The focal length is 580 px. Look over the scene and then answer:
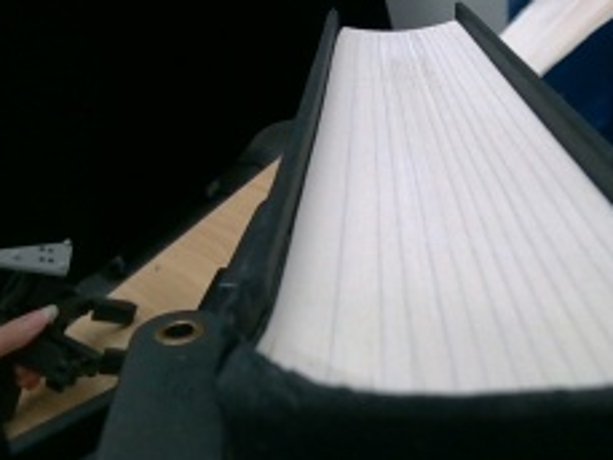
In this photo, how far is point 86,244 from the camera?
1.695 m

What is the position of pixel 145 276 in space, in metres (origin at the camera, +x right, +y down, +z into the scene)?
(-0.180, 0.052, 0.686)

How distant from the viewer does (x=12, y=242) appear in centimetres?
152.5

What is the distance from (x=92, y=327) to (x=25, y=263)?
5.80 inches

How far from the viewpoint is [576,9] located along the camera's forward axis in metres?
0.262

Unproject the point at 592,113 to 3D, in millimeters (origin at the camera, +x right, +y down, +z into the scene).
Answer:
(138, -56, 263)

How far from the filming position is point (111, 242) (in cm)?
175.1

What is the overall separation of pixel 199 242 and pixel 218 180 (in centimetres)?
128.0

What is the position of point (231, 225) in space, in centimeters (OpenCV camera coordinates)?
(-8.7, -0.6, 70.3)

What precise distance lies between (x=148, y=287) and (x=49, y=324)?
0.502 feet

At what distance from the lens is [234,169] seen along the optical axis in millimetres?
2003

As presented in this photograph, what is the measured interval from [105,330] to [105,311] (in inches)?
1.04

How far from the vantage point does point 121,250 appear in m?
1.796

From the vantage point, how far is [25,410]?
1.913 ft

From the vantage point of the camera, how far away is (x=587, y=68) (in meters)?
0.245

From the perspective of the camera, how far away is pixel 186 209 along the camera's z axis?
1.908 meters
